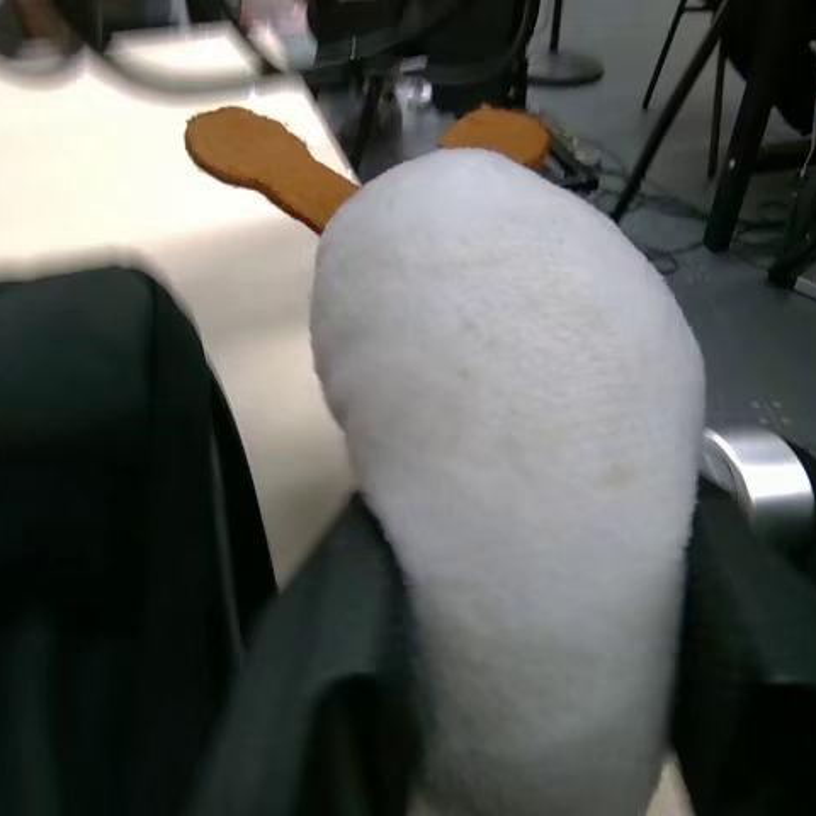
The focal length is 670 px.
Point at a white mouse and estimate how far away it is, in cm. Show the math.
Pixel: (509, 357)
Edges: (381, 520), (697, 444)
Span in pixels = sqrt((697 - 381)^2 + (520 - 444)^2) = 325 px
True span: about 3.4 cm
Depth = focal length * true span / span in pixels = 670 * 3.4 / 325 = 7.0 cm
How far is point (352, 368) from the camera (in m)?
0.075
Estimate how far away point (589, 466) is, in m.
0.065
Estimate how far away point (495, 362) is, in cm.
6.7
